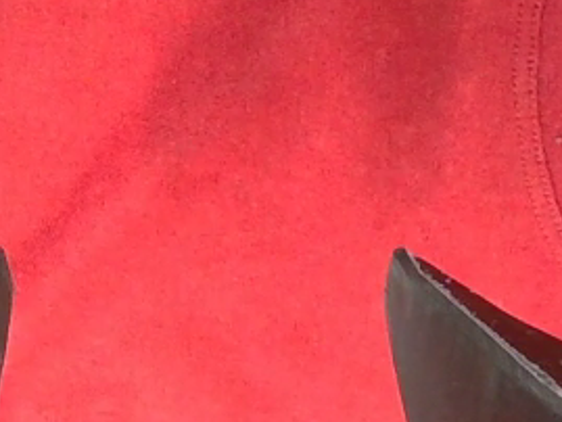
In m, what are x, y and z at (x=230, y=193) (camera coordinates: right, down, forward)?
(-0.013, -0.005, 0.207)

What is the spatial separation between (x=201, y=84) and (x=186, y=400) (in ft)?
0.302

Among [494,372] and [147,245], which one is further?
[147,245]

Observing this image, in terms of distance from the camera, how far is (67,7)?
18.8cm

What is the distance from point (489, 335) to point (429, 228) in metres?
0.106

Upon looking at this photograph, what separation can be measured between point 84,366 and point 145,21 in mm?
100

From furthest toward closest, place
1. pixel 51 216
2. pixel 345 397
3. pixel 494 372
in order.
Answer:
1. pixel 345 397
2. pixel 51 216
3. pixel 494 372

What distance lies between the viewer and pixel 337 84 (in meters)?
0.195

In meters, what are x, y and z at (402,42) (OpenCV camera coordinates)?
(0.028, -0.039, 0.191)

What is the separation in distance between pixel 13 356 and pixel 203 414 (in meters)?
0.056

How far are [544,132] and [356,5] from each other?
5.5 cm

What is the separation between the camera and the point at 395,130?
0.199 m

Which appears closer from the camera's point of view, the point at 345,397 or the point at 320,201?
the point at 320,201

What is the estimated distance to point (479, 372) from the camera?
10.3 centimetres

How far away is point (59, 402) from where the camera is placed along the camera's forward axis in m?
0.234

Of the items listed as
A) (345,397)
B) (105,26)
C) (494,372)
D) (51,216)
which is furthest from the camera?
(345,397)

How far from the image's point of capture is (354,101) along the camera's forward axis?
19.7 cm

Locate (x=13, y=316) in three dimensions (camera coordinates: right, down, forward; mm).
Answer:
(-74, 29, 222)

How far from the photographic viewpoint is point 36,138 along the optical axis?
7.92 inches

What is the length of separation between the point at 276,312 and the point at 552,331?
7.2 centimetres

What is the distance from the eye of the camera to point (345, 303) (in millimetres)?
219

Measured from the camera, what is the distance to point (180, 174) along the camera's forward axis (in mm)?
205
